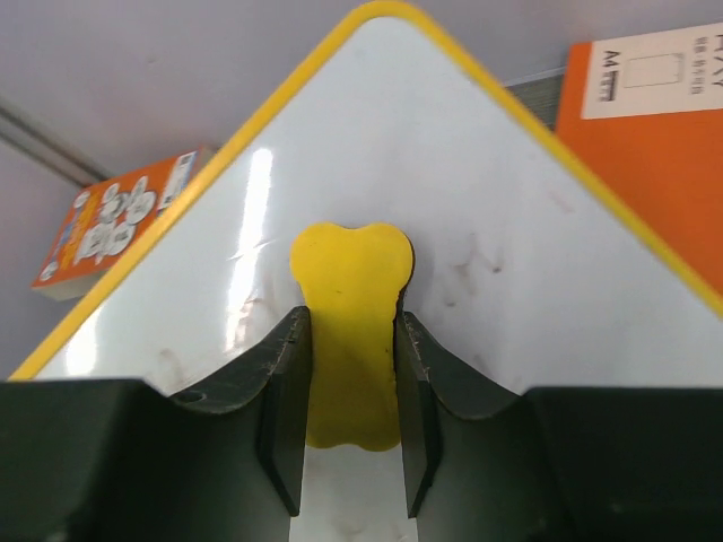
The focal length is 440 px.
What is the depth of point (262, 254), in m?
0.161
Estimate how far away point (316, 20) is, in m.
0.302
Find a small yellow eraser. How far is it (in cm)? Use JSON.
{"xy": [353, 273], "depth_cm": 13.0}
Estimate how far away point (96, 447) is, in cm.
3.3
